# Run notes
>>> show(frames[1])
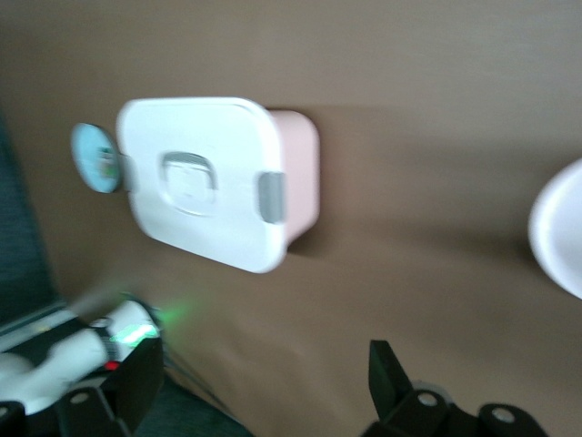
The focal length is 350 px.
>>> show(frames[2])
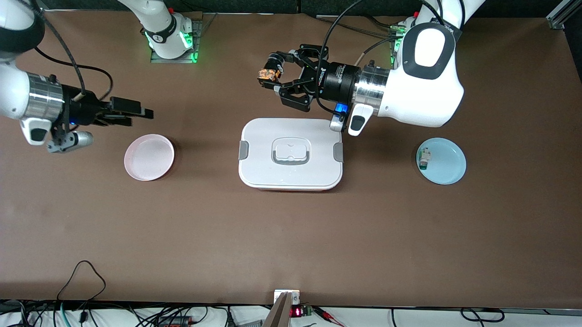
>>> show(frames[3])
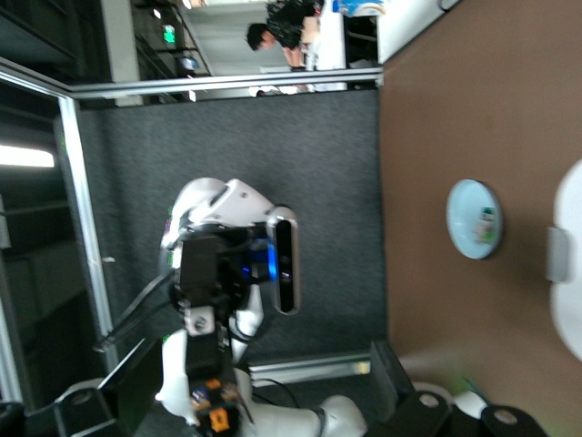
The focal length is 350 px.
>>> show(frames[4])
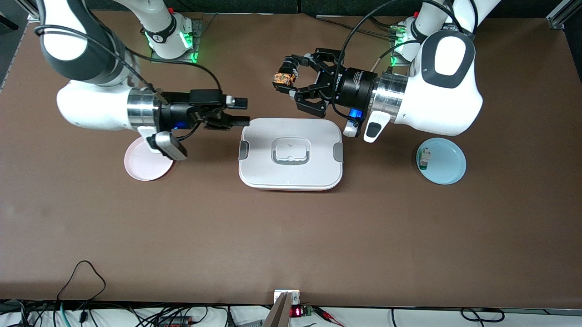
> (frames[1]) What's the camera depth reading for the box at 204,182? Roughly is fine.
506 mm.
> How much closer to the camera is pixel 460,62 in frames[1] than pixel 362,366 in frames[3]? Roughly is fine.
1131 mm.
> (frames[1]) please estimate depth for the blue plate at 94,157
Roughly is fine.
948 mm.
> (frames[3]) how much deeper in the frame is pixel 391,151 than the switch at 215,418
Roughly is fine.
1033 mm.
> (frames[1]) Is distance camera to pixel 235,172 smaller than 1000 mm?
Yes.
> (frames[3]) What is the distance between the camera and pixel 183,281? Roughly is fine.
301 mm.
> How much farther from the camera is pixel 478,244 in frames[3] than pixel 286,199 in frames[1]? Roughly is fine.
337 mm.
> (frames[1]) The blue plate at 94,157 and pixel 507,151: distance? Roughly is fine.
962 mm.
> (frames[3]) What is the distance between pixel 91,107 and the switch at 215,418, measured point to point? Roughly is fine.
1435 mm.
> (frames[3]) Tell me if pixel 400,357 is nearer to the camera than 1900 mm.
Yes.
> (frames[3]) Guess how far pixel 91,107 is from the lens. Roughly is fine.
1363 mm.
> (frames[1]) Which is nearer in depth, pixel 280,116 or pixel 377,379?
Pixel 377,379.
